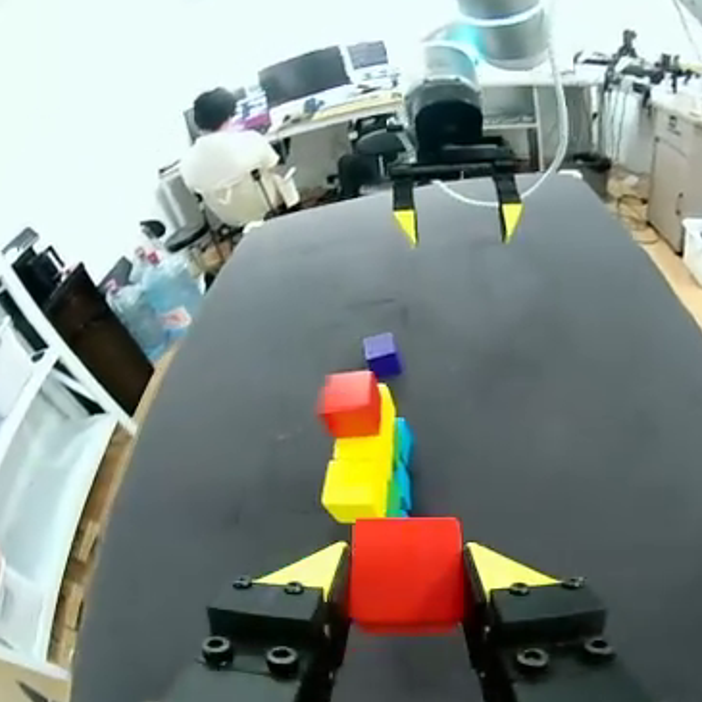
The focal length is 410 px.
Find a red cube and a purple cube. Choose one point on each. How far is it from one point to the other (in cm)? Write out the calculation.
Red cube: pixel (406, 574), depth ≈ 9.8 cm
Purple cube: pixel (383, 362), depth ≈ 39.5 cm
Gap in the image plane ≈ 8.1 cm
Depth gap = 39.5 − 9.8 = 29.7 cm
Distance = √(gap in the image plane² + depth gap²) = √(8.1² + 29.7²) = 30.8 cm
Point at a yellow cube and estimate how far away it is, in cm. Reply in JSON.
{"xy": [358, 483], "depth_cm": 23.3}
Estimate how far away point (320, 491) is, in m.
0.338
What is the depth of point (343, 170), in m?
2.070
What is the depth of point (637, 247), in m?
0.481
